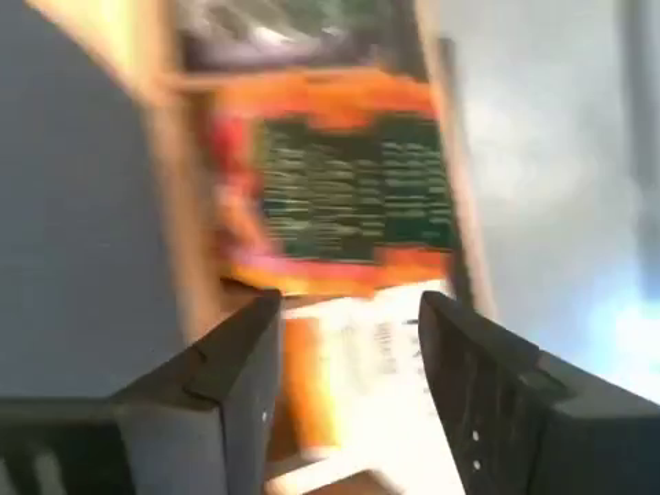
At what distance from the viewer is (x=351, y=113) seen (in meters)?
0.135

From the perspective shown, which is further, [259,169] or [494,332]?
[259,169]

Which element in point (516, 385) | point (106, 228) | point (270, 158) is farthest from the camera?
point (106, 228)

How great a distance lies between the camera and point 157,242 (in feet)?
0.565

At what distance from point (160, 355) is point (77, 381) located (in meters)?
0.033

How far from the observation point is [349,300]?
5.48 inches

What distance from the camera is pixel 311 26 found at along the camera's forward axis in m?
0.136

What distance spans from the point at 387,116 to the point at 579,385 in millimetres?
94

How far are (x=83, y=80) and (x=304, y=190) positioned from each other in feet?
0.303

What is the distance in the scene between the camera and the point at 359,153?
0.445 feet

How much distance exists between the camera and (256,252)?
0.448 ft

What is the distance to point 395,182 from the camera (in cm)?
13.6

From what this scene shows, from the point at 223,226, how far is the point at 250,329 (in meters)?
0.064

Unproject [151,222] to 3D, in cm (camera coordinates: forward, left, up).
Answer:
(17.0, 7.0, 1.0)

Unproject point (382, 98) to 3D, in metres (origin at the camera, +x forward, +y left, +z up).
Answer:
(0.136, -0.016, 0.045)

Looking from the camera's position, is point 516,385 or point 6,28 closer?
point 516,385

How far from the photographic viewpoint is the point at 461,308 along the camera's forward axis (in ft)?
0.315

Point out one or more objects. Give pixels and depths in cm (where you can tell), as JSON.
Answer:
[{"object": "box", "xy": [165, 164]}, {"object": "orange packet", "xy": [336, 179], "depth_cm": 13.5}]
